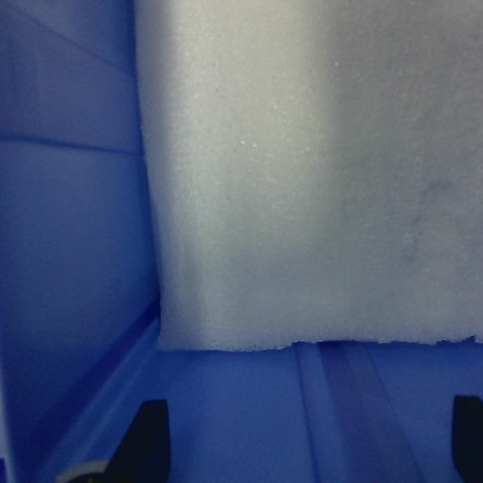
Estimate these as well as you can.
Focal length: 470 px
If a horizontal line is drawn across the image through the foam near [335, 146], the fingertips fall below it.
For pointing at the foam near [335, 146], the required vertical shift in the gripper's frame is up.
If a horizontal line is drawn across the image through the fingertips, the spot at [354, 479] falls below it.
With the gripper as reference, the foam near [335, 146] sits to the right.
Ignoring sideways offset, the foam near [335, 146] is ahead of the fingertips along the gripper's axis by 0.05 m.
